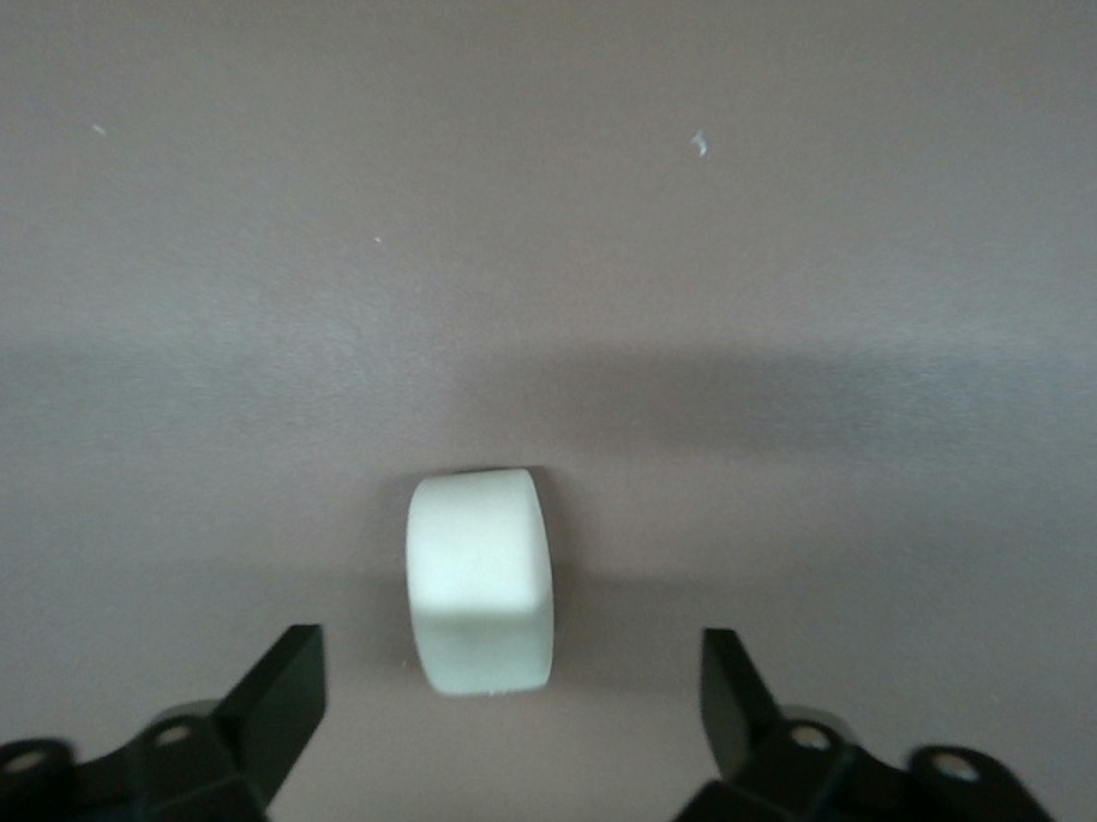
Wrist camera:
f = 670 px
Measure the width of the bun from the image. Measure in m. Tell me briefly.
Just about 0.04 m.

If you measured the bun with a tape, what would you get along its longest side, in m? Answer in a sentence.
I'd say 0.06 m.

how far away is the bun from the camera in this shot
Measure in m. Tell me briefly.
0.17 m.

